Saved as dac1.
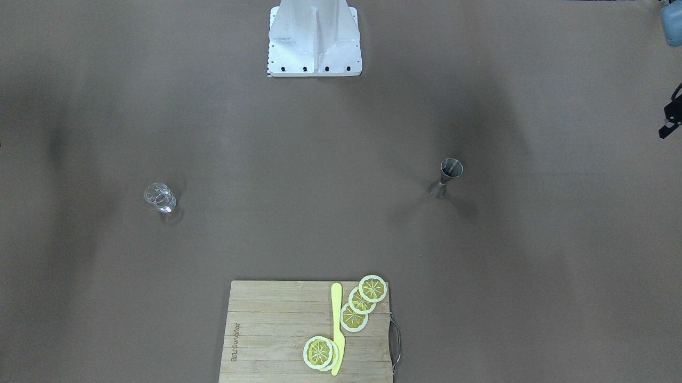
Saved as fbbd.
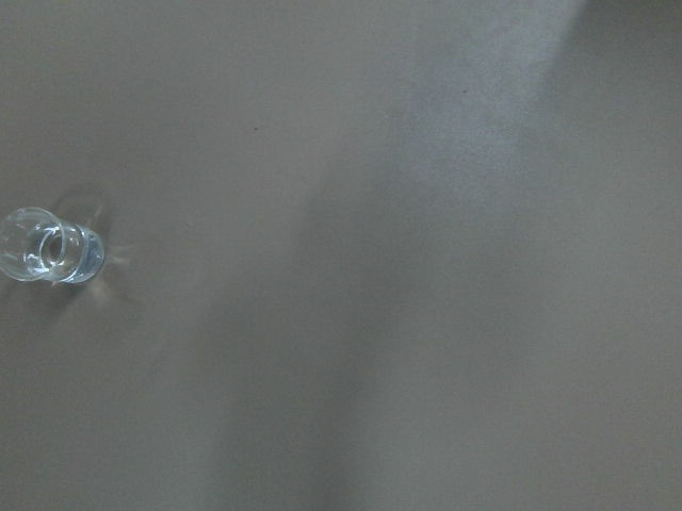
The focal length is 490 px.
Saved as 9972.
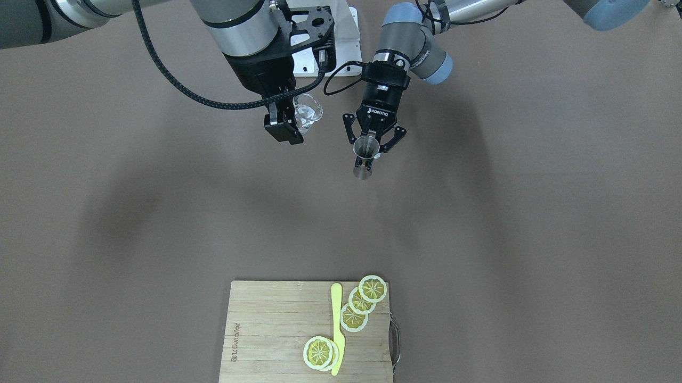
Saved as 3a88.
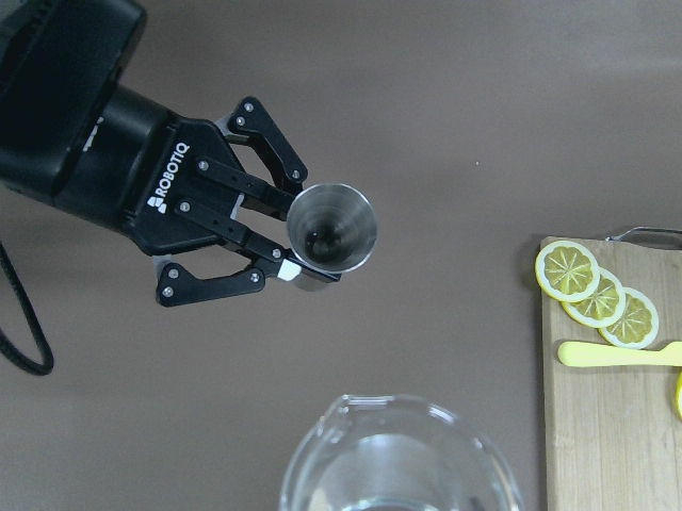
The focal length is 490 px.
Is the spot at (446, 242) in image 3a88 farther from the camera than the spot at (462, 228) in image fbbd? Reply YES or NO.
YES
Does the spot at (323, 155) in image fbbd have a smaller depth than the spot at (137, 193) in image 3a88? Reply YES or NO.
NO
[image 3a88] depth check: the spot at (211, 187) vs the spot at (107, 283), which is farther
spot at (107, 283)
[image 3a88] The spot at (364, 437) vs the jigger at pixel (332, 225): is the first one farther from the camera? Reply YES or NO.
YES
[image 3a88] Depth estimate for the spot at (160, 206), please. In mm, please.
257
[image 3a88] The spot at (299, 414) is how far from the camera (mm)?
442
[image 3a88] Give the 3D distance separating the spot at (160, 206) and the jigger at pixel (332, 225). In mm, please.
97
